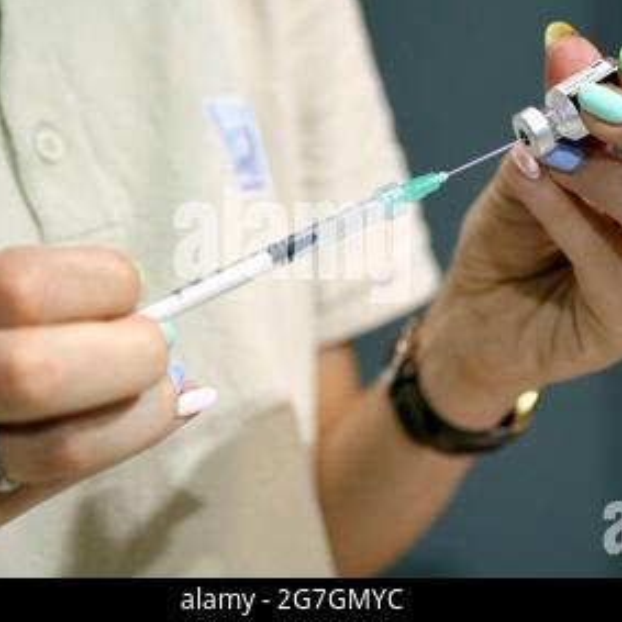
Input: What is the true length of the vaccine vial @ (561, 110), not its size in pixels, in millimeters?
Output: ~35 mm
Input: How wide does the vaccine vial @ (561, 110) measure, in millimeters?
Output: ~16 mm
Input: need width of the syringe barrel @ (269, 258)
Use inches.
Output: ~0.3 in
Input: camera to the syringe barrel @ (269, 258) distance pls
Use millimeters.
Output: ~440 mm
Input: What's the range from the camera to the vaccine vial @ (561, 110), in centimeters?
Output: ~41.8 cm
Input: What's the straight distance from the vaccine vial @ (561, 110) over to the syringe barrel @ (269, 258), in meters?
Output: ~0.096 m
